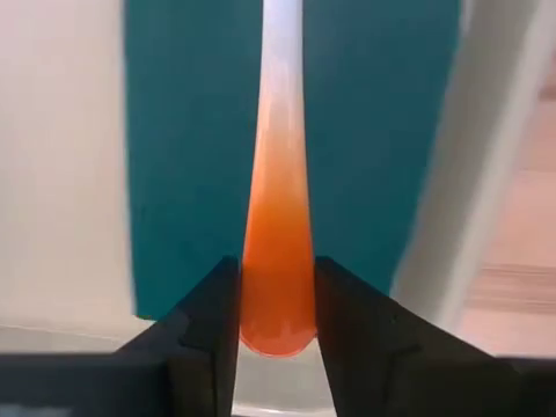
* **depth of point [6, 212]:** 16.9 centimeters
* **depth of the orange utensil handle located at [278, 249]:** 9.7 centimeters
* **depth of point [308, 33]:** 14.0 centimeters
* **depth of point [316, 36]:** 14.0 centimeters
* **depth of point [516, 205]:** 17.5 centimeters
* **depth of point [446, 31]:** 14.2 centimeters
